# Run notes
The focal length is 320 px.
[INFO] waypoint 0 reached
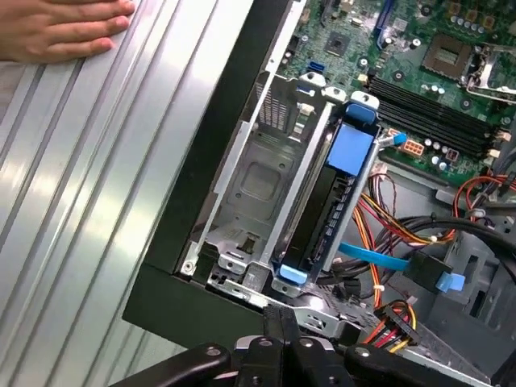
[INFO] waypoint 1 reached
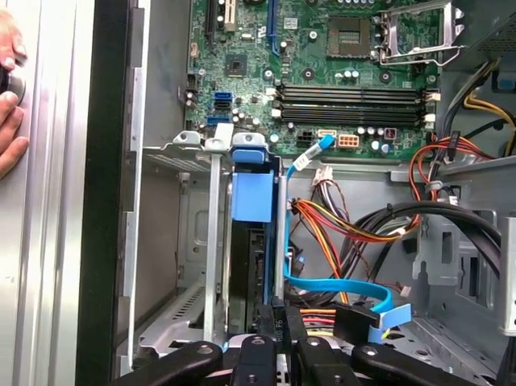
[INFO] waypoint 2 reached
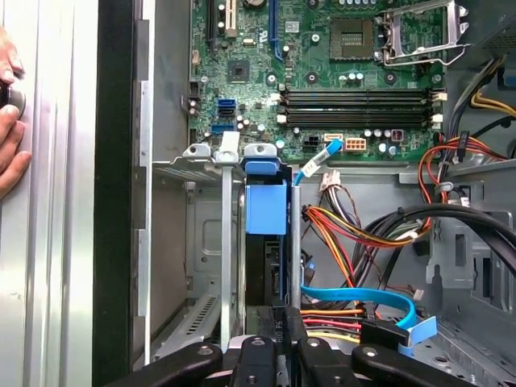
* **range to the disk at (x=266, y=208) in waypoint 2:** 6.8 inches
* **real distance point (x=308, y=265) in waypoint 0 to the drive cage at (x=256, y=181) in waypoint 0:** 6.7 inches
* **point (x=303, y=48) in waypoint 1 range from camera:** 12.5 inches
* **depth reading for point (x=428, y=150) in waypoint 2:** 12.0 inches
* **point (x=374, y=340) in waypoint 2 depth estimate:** 4.7 inches
